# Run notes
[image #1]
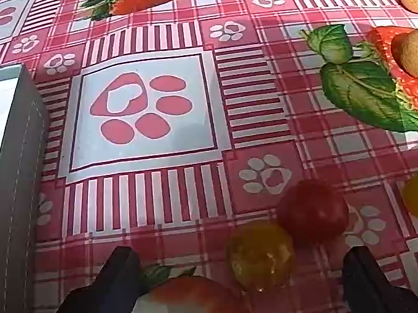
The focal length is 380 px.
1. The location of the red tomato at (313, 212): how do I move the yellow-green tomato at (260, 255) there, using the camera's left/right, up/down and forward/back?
Right 0.7 inches; up 0.4 inches; forward 0.5 inches.
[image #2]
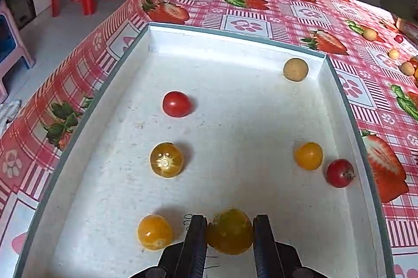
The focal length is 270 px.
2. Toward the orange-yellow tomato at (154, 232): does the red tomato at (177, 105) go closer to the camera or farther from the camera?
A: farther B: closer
B: closer
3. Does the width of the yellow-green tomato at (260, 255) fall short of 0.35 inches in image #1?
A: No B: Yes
A: No
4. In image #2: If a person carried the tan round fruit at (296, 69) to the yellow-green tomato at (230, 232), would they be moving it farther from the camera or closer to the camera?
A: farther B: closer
B: closer
